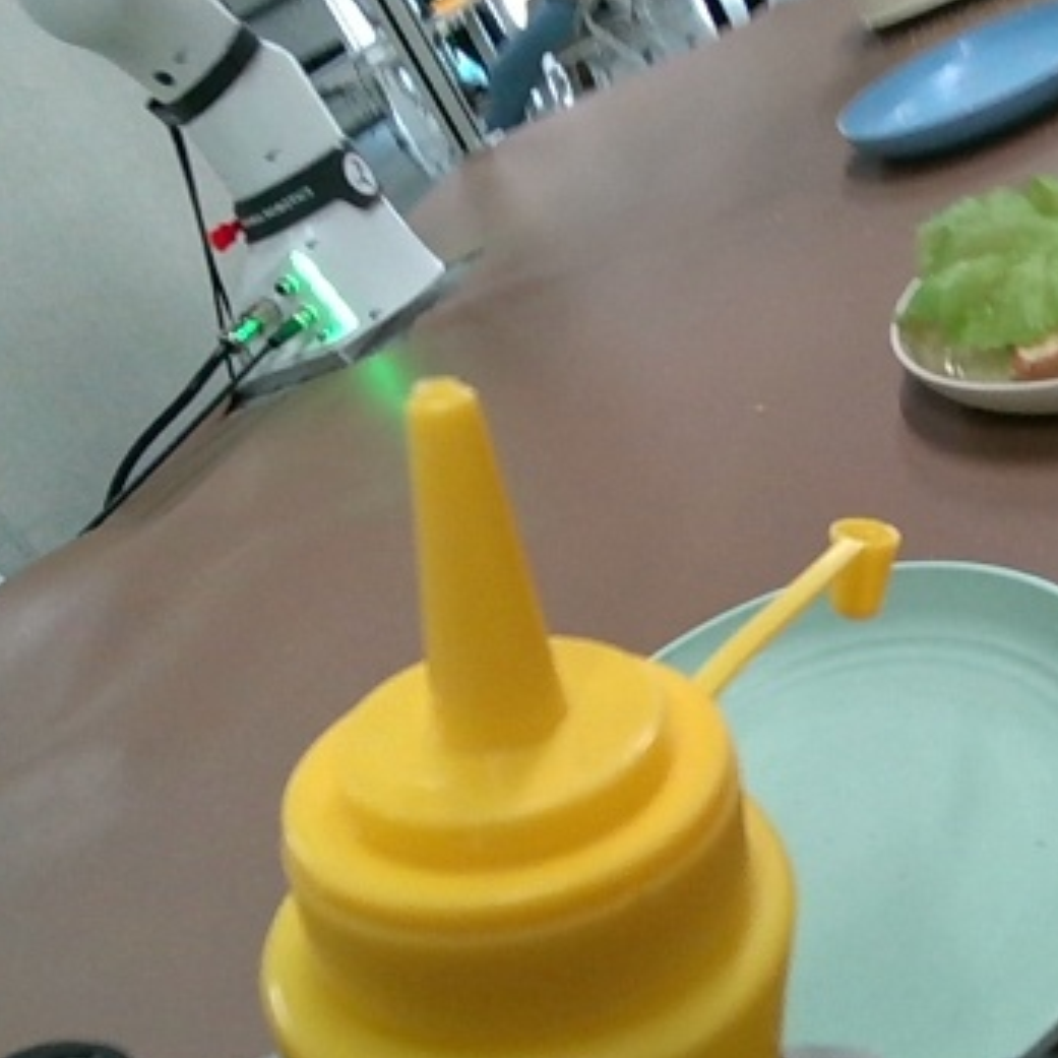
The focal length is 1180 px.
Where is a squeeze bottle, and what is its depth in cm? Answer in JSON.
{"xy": [522, 992], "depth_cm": 8.8}
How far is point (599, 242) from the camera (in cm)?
96.3
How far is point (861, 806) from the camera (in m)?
0.330
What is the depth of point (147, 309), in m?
1.289
